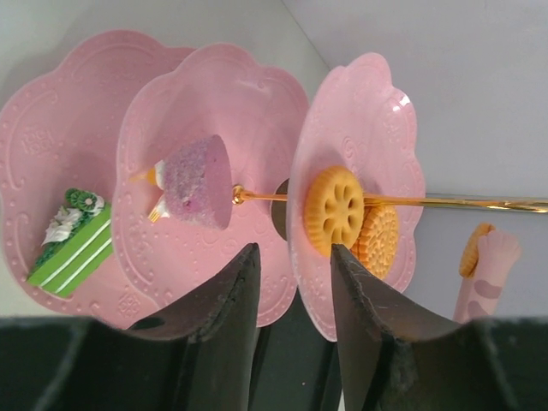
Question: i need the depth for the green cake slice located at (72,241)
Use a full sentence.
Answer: Relative to the camera, the green cake slice located at (72,241) sits at a depth of 25.4 centimetres.

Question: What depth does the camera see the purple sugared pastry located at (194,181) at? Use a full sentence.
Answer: The photo places the purple sugared pastry located at (194,181) at a depth of 20.1 centimetres.

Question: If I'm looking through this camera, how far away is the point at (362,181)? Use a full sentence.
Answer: From where the picture was taken, the point at (362,181) is about 20.9 centimetres away.

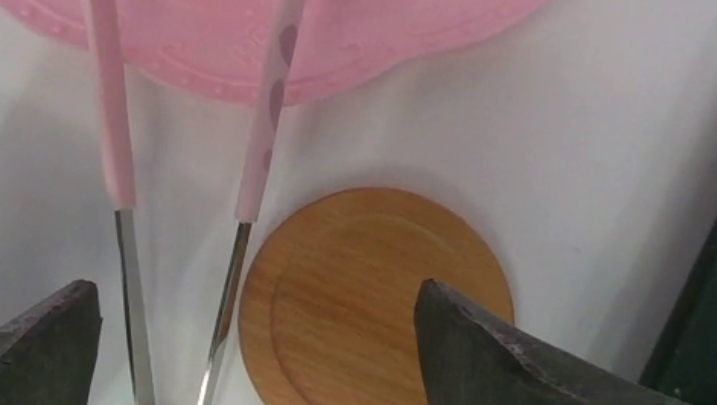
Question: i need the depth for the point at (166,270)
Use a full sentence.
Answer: Relative to the camera, the point at (166,270) sits at a depth of 21.9 centimetres.

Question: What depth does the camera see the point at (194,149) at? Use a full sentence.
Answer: The photo places the point at (194,149) at a depth of 22.8 centimetres.

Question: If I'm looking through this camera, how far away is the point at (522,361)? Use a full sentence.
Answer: From where the picture was taken, the point at (522,361) is about 10.1 centimetres away.

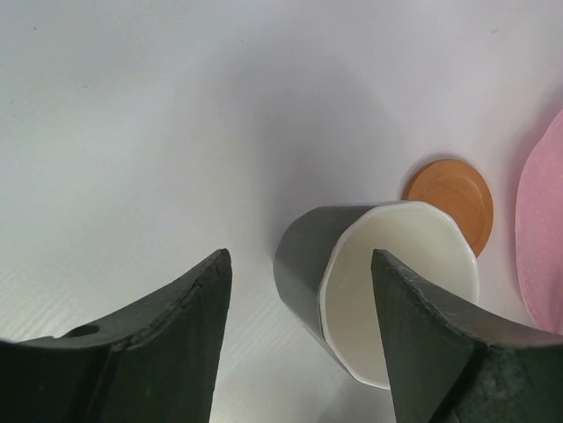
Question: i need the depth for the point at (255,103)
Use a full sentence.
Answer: Relative to the camera, the point at (255,103) sits at a depth of 25.7 centimetres.

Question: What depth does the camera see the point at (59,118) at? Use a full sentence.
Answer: The photo places the point at (59,118) at a depth of 22.5 centimetres.

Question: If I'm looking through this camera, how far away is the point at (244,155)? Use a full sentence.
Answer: From where the picture was taken, the point at (244,155) is about 25.5 centimetres away.

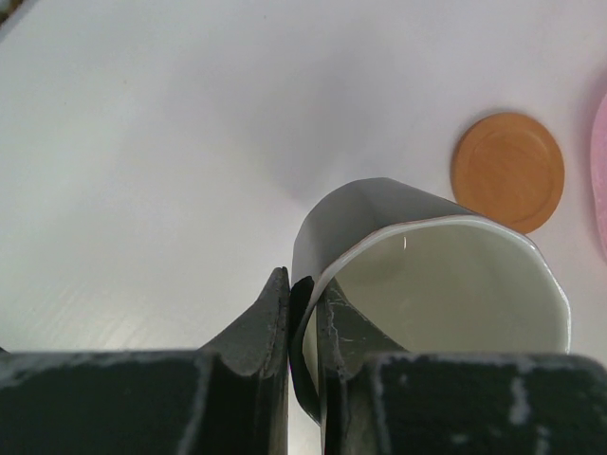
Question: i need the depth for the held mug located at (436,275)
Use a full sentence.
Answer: Relative to the camera, the held mug located at (436,275) sits at a depth of 18.2 centimetres.

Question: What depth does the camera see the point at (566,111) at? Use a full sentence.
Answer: The photo places the point at (566,111) at a depth of 30.4 centimetres.

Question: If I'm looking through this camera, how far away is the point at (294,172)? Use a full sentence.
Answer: From where the picture was taken, the point at (294,172) is about 27.5 centimetres away.

